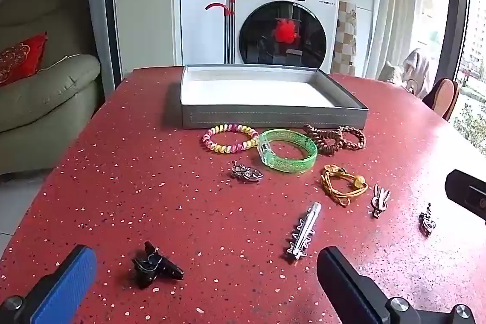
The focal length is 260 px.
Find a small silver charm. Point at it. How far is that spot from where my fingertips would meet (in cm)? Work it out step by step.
Where the fingertips would meet: pixel (204, 240), depth ≈ 13.1 cm
Small silver charm: pixel (243, 173), depth ≈ 27.5 cm
Ahead = object depth - fingertip depth = 27.5 - 13.1 = 14.4 cm
Right of the fingertips ≈ 4.1 cm
Down from the fingertips ≈ -3.3 cm
Straight-line distance = sqrt(ahead^2 + right^2 + down^2) = sqrt(14.4^2 + 4.1^2 + (-3.3)^2) = 15.3 cm
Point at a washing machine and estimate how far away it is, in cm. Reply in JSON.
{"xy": [286, 15], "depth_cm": 116.3}
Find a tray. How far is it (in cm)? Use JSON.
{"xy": [267, 96], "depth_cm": 44.9}
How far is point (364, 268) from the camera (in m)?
0.183
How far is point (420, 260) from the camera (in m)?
0.178
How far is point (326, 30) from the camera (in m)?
1.195
